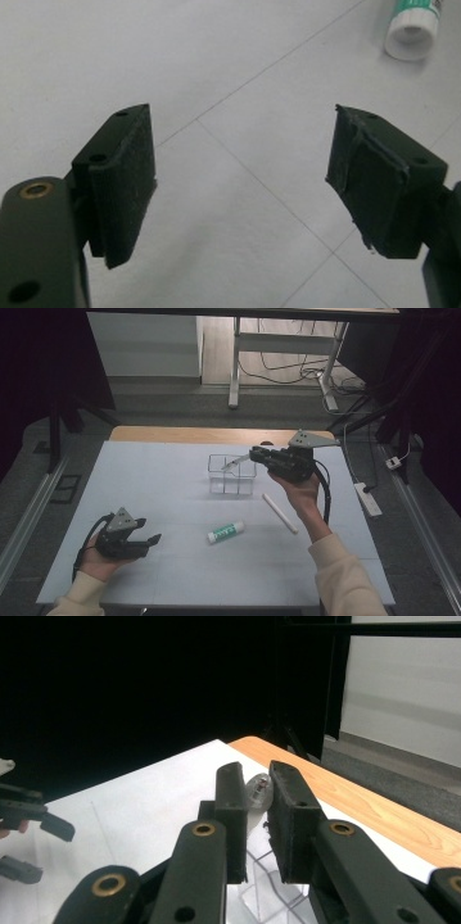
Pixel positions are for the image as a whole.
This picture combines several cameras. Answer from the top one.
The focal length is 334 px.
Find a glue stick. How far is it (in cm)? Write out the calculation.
Position in the image: (418, 14)
Edges: (393, 13), (438, 22)
Span in pixels = √((438 − 393)² + (22 − 13)²) = 46 px
Actual span ≈ 2.4 cm
Distance = focal length × actual span ÷ span in pixels = 334 × 2.4 ÷ 46 = 17.4 cm
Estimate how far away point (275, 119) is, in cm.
17.6
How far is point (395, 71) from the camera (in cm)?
19.2
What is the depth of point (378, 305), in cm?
13.4
